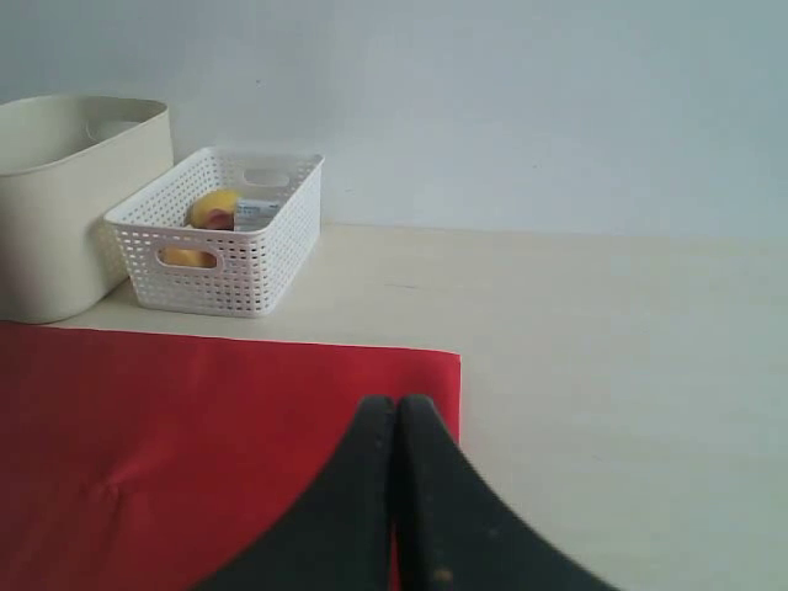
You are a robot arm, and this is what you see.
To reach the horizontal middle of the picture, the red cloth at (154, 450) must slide right.
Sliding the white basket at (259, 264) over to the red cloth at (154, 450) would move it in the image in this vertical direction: down.
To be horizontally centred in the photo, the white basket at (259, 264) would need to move right.
